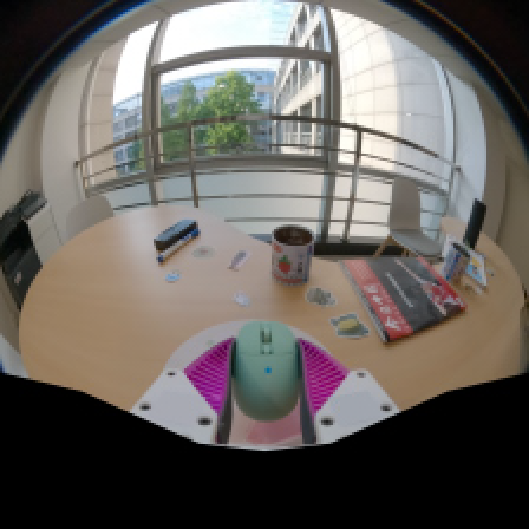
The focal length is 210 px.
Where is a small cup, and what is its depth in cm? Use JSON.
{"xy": [289, 265], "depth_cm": 34.0}
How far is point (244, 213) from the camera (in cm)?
172.2
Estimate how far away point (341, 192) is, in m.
1.617
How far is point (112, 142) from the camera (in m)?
1.217
